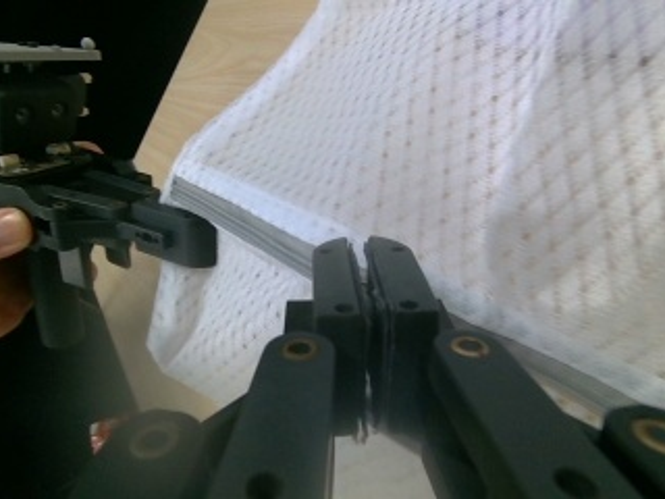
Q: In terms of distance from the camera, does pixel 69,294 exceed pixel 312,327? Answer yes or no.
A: yes
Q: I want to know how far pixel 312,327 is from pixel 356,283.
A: approximately 0.5 in
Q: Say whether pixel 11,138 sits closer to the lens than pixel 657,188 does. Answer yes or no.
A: no
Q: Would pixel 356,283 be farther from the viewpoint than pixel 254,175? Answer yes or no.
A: no
